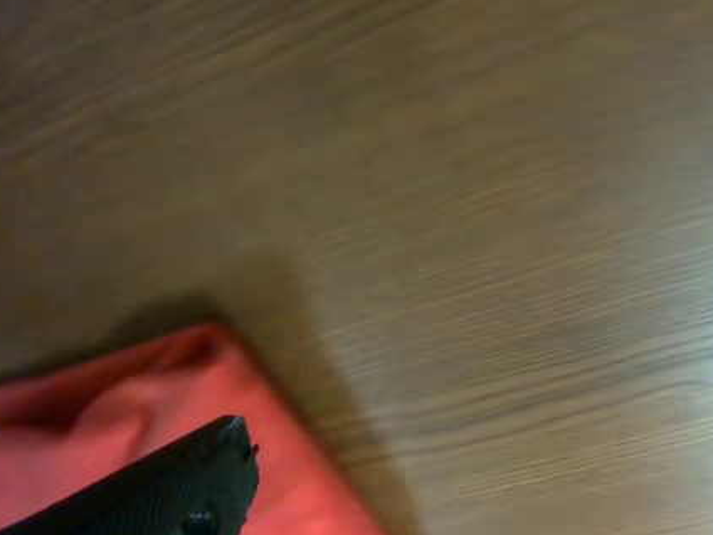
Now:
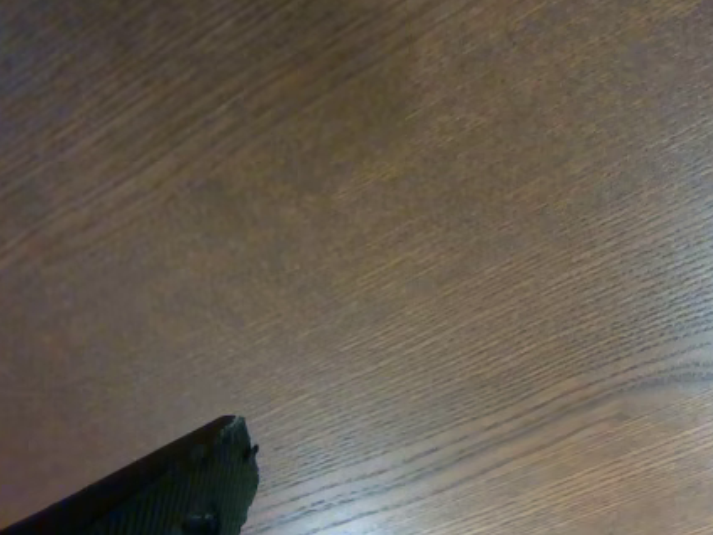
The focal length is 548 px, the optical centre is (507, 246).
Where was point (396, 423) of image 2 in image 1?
[461, 360]
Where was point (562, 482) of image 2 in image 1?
[621, 442]
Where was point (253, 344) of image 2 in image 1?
[323, 256]
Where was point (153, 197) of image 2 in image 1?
[243, 79]
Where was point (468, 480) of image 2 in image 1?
[524, 429]
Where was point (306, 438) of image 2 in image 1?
[361, 365]
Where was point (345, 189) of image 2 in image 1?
[461, 102]
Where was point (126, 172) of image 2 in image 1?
[217, 46]
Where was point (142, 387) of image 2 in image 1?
[189, 288]
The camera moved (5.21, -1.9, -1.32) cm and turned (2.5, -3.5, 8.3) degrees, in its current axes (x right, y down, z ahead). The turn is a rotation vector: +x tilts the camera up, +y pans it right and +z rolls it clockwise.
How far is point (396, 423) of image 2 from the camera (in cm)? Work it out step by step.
Match in image 1: (461, 360)
Lens distortion: small
Without the rotation = (461, 360) rotated by (-2.5, 3.5, -8.3) degrees = (513, 388)
Parallax in x = 513 - 396 = 117 px
Pixels from centre = 513 - 507 = 6 px
Depth = (focal length · move right - pixels from centre · move ahead) / parallax = (548 · 5.21 - 6 · (-1.32)) / 117 = (2855.08 - (-7.92)) / 117 = 2863 / 117 = 24.5 cm
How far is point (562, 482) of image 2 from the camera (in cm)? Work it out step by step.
Match in image 1: (621, 442)
Lens distortion: small
Without the rotation = (621, 442) rotated by (-2.5, 3.5, -8.3) degrees = (688, 451)
Parallax in x = 688 - 562 = 126 px
Pixels from centre = 688 - 507 = 181 px
Depth = (focal length · move right - pixels from centre · move ahead) / parallax = (548 · 5.21 - 181 · (-1.32)) / 126 = (2855.08 - (-238.92)) / 126 = 3094 / 126 = 24.6 cm
